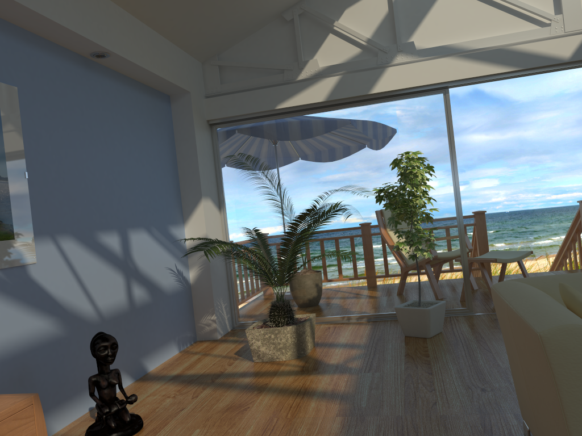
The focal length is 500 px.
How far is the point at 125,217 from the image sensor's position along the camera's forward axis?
11.7ft

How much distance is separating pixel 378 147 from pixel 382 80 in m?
0.58

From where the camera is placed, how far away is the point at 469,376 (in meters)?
2.85

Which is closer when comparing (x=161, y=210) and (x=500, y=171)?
(x=161, y=210)

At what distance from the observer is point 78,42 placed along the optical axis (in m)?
3.05

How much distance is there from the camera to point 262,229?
477 centimetres

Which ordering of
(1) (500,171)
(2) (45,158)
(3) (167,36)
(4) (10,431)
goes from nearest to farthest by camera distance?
1. (4) (10,431)
2. (2) (45,158)
3. (3) (167,36)
4. (1) (500,171)

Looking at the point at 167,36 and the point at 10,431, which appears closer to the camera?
the point at 10,431

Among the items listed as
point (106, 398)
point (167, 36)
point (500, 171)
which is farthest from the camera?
point (500, 171)

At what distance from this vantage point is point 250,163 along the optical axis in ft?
15.7

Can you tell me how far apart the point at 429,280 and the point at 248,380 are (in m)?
1.99

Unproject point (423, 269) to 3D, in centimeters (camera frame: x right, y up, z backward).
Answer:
(117, -45, -445)

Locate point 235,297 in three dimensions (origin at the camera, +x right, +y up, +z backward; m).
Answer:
(-0.53, -0.76, -4.85)

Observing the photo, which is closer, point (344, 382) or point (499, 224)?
point (344, 382)

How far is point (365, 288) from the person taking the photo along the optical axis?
4.57m

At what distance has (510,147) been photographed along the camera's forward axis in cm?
1034

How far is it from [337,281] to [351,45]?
7.02 ft

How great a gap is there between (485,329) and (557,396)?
260 centimetres

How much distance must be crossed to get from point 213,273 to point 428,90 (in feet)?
8.15

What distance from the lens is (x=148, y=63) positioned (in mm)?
3726

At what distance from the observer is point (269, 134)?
4.73m

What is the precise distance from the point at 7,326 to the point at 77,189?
0.95m

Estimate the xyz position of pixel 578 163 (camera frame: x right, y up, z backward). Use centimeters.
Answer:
(564, 107, -990)
